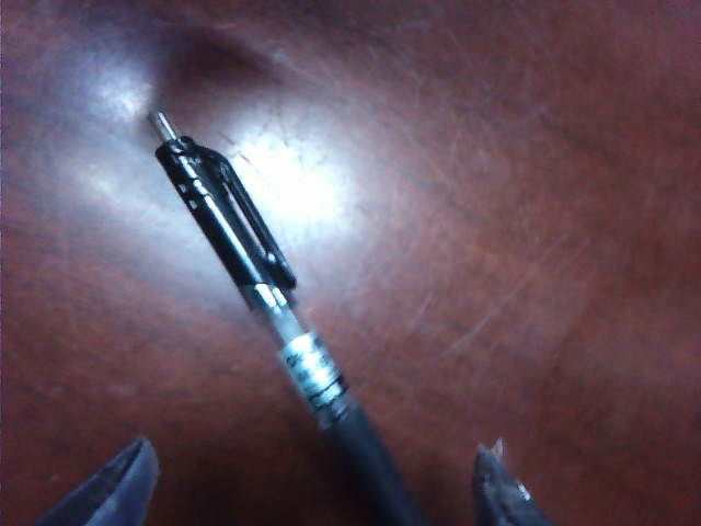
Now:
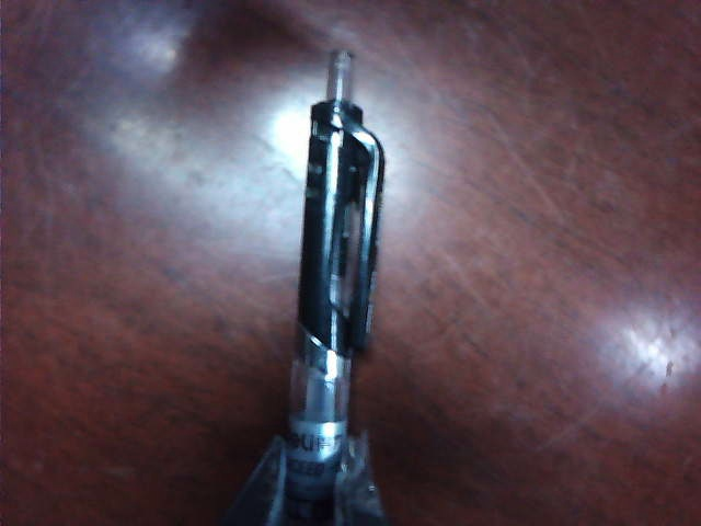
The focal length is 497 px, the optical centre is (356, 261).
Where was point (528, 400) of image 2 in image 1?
[434, 317]
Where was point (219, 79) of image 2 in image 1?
[190, 92]
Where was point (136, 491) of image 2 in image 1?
[138, 404]
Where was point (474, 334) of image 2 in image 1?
[391, 271]
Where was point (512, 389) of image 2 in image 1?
[421, 310]
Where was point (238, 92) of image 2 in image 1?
[205, 101]
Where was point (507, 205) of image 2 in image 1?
[409, 176]
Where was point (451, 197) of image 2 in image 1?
[368, 172]
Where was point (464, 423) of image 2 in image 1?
[388, 337]
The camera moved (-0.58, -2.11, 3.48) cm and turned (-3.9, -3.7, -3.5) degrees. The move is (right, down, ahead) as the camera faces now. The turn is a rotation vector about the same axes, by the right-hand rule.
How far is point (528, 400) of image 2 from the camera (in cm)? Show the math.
Same point in image 1: (434, 317)
Lens distortion: small
Without the rotation = (434, 317) rotated by (3.9, 3.7, 3.5) degrees = (464, 289)
Shift in y = 289 - 400 = -111 px
Pixels from centre = 289 - 261 = 28 px
Depth = (focal length × move down - pixels from centre × move ahead) / shift = (497 × (-2.11) - 28 × 3.48) / (-111) = (-1048.67 - 97.44) / (-111) = -1146.11 / (-111) = 10.3 cm
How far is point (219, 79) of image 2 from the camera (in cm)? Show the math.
Same point in image 1: (190, 92)
Lens distortion: small
Without the rotation = (190, 92) rotated by (3.9, 3.7, 3.5) degrees = (233, 48)
Shift in y = 48 - 79 = -31 px
Pixels from centre = 48 - 261 = -213 px
Depth = (focal length × move down - pixels from centre × move ahead) / shift = (497 × (-2.11) - (-213) × 3.48) / (-31) = (-1048.67 - (-741.24)) / (-31) = -307.43 / (-31) = 9.9 cm
